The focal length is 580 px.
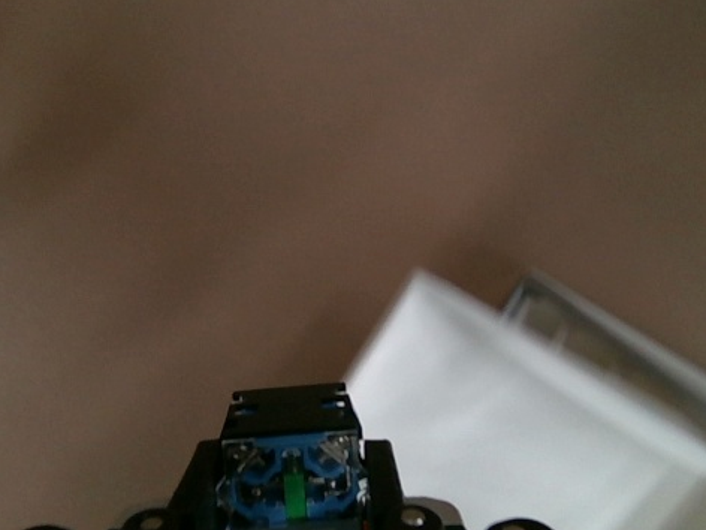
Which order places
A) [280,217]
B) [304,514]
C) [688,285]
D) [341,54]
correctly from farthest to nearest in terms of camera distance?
1. [688,285]
2. [280,217]
3. [341,54]
4. [304,514]

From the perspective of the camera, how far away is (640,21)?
422mm

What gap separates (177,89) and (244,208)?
3.90 inches

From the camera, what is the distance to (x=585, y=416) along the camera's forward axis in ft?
0.856

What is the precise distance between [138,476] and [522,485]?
1.189 feet

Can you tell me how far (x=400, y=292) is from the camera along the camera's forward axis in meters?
0.467

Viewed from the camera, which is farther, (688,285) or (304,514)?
(688,285)

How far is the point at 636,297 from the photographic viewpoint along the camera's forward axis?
48.4cm

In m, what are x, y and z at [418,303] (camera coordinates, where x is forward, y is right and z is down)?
(0.256, 0.028, 0.017)

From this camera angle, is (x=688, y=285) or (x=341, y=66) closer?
(x=341, y=66)

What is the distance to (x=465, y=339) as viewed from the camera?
258 millimetres

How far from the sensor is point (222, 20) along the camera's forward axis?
1.313 ft

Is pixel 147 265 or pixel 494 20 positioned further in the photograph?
pixel 147 265

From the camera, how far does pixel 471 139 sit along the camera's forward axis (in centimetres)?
43.7

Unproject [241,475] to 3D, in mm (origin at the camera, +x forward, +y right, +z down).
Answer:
(133, -26, 49)

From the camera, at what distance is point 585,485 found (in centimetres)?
27.1

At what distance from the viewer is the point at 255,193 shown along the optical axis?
437 mm

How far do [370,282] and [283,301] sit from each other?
0.071 m

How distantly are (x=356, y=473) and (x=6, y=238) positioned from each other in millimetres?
406

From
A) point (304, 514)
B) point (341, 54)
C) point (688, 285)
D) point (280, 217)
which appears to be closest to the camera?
point (304, 514)

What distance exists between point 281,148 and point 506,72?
0.571 feet

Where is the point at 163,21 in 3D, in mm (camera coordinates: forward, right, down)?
(398, -133, -171)

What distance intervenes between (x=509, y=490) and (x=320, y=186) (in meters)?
0.255
